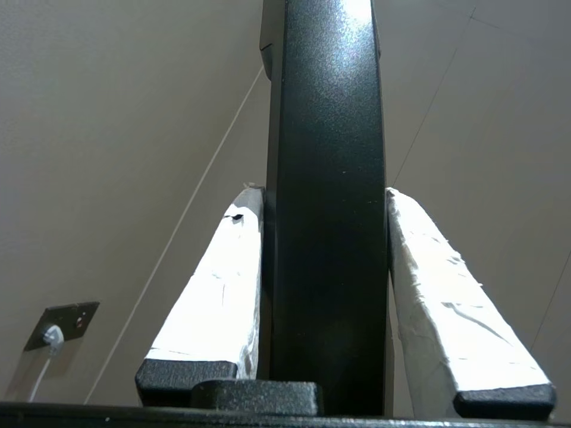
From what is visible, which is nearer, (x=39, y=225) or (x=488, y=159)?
(x=39, y=225)

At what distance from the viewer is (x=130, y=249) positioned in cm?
92.9

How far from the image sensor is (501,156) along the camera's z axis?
3.345 ft

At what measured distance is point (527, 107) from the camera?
3.367 ft

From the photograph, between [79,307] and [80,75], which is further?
[79,307]

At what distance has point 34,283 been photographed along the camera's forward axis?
665mm

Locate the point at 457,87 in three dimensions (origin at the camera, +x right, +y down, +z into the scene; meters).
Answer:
(0.464, -0.342, 1.051)

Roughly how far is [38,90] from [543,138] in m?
1.117

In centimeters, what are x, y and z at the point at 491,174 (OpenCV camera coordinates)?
(54.1, -10.4, 101.8)

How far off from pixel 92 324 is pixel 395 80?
39.06 inches

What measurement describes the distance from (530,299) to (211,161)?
3.031 ft

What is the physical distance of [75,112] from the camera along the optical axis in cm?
59.0

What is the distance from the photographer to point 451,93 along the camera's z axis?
105.0cm

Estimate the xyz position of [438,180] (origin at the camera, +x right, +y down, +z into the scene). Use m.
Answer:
(0.407, -0.089, 1.030)

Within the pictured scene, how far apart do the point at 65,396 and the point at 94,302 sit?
0.267 m

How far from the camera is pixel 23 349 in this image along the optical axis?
27.95 inches

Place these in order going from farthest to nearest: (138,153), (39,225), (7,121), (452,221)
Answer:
(452,221)
(138,153)
(39,225)
(7,121)

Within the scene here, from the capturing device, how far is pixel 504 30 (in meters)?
1.054

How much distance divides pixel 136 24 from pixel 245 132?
53.2cm

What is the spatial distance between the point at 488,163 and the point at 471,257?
254mm

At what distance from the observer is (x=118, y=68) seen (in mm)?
627

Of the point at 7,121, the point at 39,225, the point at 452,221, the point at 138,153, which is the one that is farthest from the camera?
the point at 452,221
